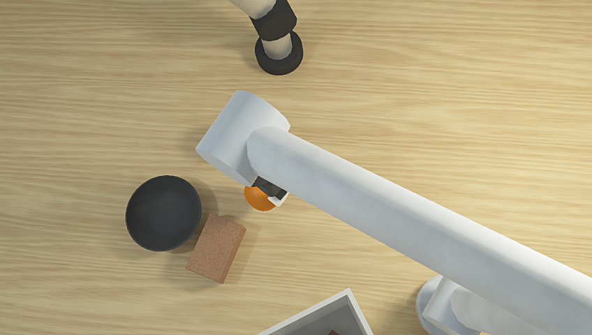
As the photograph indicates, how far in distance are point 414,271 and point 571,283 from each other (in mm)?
525

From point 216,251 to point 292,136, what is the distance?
0.425 meters

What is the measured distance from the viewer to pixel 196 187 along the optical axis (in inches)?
45.57

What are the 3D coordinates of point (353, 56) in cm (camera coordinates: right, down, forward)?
(12.9, -24.9, 121.7)

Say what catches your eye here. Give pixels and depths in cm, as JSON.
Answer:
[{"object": "bowl", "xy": [163, 213], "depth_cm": 114.2}, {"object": "box", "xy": [216, 248], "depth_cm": 106.7}]

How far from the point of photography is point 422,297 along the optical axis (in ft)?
3.315

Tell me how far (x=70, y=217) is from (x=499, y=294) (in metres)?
0.915

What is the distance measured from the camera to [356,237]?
42.97 inches

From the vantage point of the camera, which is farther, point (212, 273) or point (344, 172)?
point (212, 273)

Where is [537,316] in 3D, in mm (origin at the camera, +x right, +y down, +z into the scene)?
(246, 152, 555)

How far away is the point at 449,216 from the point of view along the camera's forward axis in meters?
0.612

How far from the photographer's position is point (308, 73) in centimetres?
121.5

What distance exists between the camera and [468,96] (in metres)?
1.161

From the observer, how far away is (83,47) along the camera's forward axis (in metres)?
1.294

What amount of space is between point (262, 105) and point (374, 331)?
531 mm

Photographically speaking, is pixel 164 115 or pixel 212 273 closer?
pixel 212 273

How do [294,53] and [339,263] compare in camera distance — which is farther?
[294,53]

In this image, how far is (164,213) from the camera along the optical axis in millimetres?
1142
